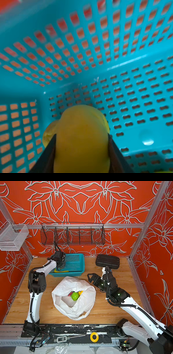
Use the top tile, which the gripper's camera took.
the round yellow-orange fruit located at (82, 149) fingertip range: 0.023 metres.
